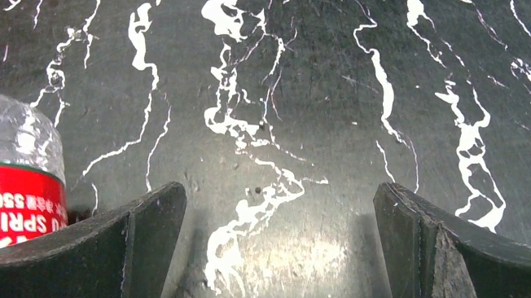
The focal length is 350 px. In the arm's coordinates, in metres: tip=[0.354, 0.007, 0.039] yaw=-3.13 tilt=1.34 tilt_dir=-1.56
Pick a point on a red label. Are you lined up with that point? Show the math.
Red label: pixel (9, 199)
Spot straight below the gripper: (281, 208)
Error right in the image ≈ -0.092 m
Error up in the image ≈ -0.013 m, after correcting for the viewing angle (in raw pixels, the point is above the landing spot)
Image right, in the arm's axes = (cos(yaw), sin(yaw)) = (cos(-3.13), sin(-3.13)) = (-1.000, -0.012)
Image up, in the arm's axes = (-sin(yaw), cos(yaw)) = (0.012, -1.000)
Move = error right × image right + error up × image up = -0.092 × (-1.000, -0.012) + (-0.013) × (0.012, -1.000) = (0.092, 0.014) m
New position = tip + move = (0.354, 0.007) + (0.092, 0.014) = (0.446, 0.021) m
Length of the move = √(0.092² + 0.014²) = 0.093 m
Lined up (within 0.02 m)? 0.093 ≥ 0.02, so no
